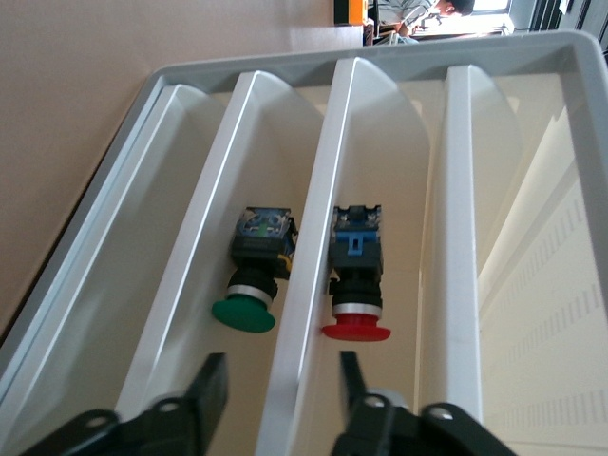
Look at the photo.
Query: Does the spot at pixel 381,163 fall at a range of less than 60 cm from the camera? (Y/N)
Result: Y
Query: At which pixel can you see the green-capped button, and how far away, in cm? Answer none if you can't see it.
Result: 253,275, 22 cm
Query: Locate a red button with one point. Answer none if you can't see it.
Result: 356,285
